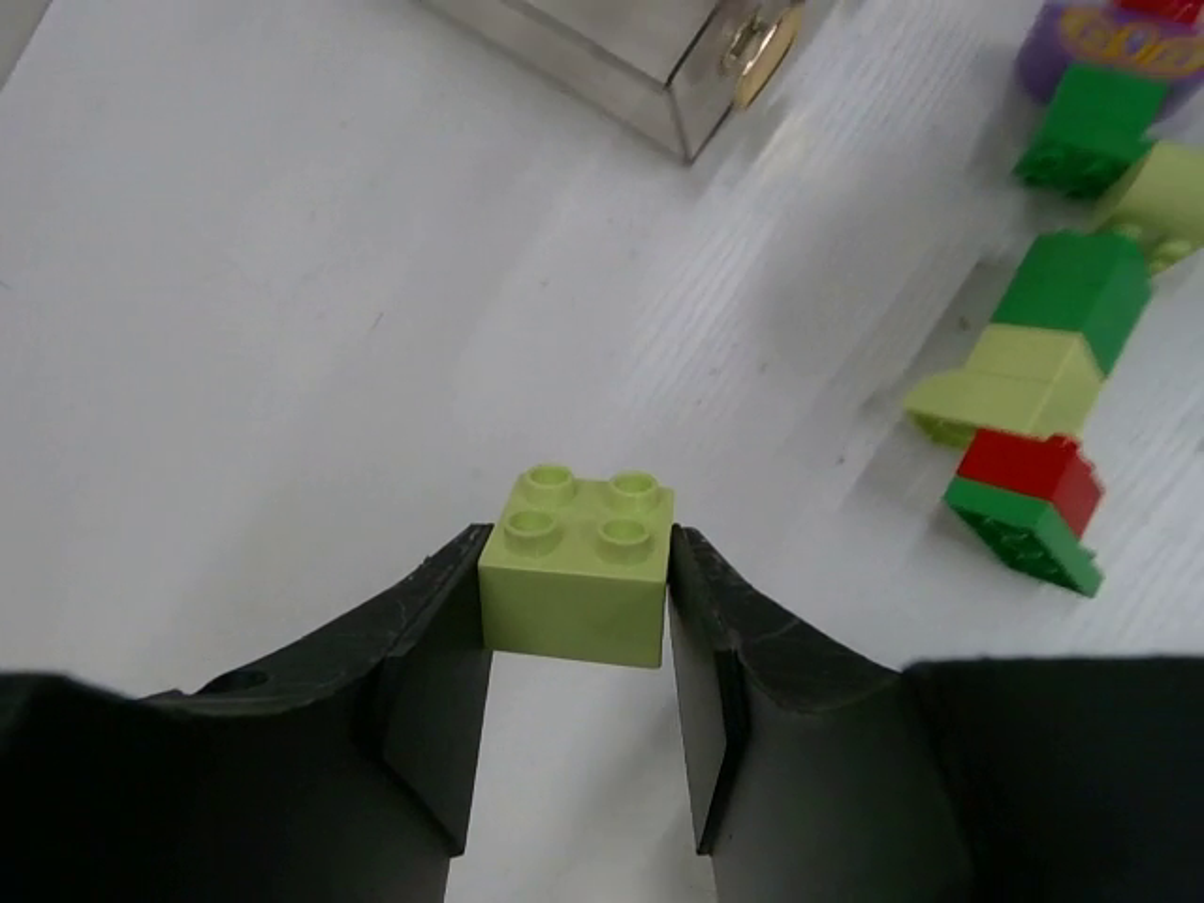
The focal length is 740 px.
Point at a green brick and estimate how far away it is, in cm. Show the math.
Position in the image: (574, 559)
Endpoints: (483, 555), (666, 572)
Size in pixels = sqrt((666 - 483)**2 + (572 - 555)**2) = 184 px
True size ~ 3.1 cm
Distance = focal length * true size / size in pixels = 740 * 3.1 / 184 = 12.5 cm
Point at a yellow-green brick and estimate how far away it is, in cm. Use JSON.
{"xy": [1156, 205], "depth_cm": 24.0}
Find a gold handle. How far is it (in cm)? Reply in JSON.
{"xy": [762, 42], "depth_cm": 26.5}
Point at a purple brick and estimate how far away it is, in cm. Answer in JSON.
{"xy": [1142, 46], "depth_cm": 24.9}
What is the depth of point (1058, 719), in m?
0.032
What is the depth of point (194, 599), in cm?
35.6
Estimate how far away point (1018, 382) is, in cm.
24.1
